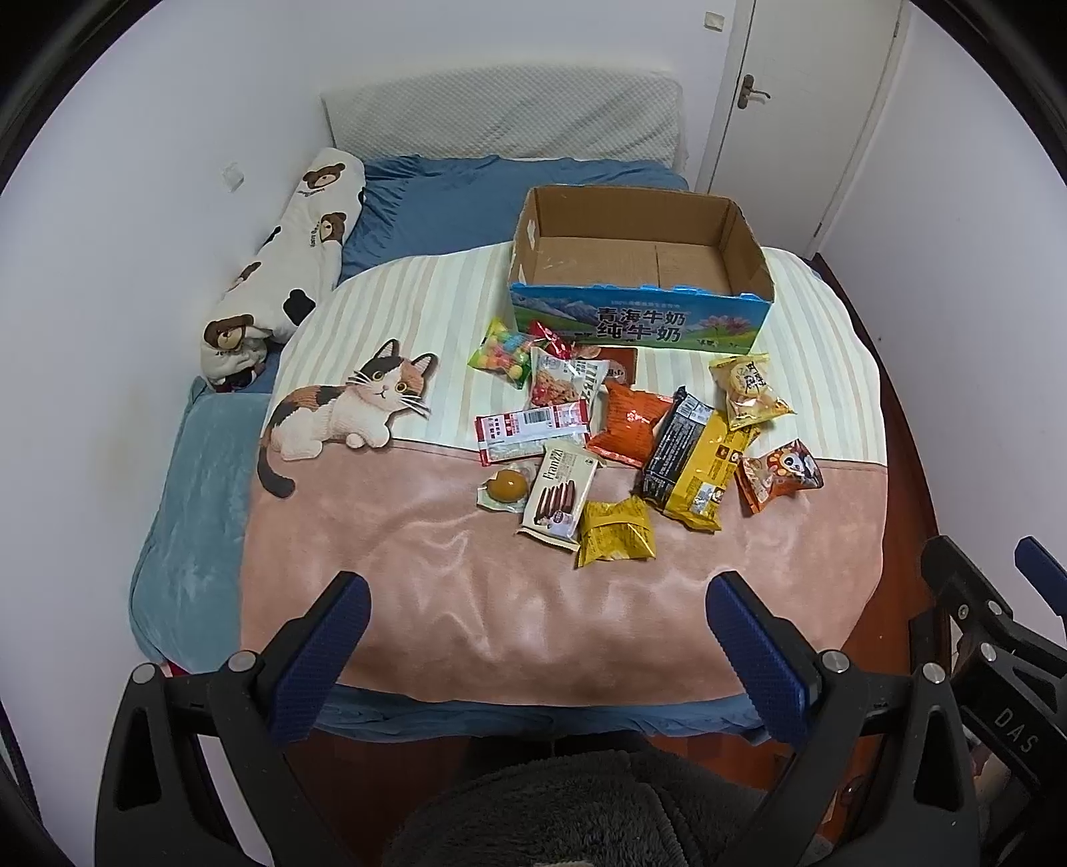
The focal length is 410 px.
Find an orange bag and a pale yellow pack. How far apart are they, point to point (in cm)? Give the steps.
Orange bag: at (629, 423), depth ≈ 44.4 cm
Pale yellow pack: at (751, 389), depth ≈ 42.7 cm
Gap in the image plane ≈ 15.4 cm
Depth gap = 44.4 − 42.7 = 1.7 cm
Straight-line distance = √(gap in the image plane² + depth gap²) = √(15.4² + 1.7²) = 15.5 cm
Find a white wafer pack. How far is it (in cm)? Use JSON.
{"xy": [559, 493], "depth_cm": 43.0}
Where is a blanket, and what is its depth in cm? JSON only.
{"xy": [427, 574], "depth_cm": 41.1}
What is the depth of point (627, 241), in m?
0.58
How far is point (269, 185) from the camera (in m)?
0.83
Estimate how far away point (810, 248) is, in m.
1.72
